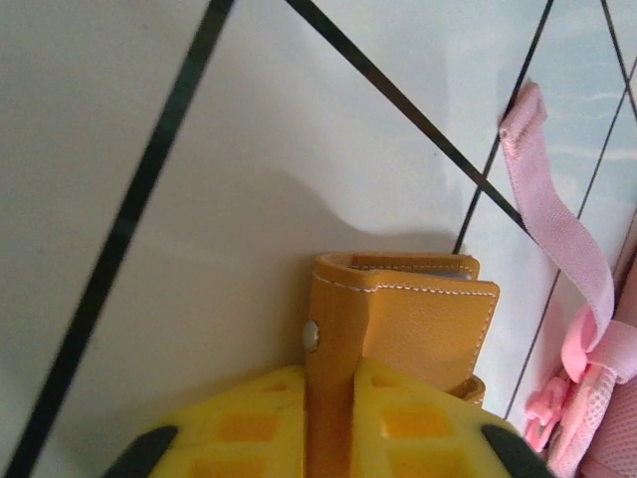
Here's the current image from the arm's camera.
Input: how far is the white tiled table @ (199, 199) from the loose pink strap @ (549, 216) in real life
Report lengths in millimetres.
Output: About 156 mm apart.
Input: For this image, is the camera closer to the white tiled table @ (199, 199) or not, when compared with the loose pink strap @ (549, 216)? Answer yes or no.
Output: Yes
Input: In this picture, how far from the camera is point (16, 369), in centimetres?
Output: It's 6.0 cm away.
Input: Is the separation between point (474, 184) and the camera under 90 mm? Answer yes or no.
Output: No
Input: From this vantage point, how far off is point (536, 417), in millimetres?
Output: 217 mm or so.
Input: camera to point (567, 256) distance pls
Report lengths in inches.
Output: Depth: 6.5 in.
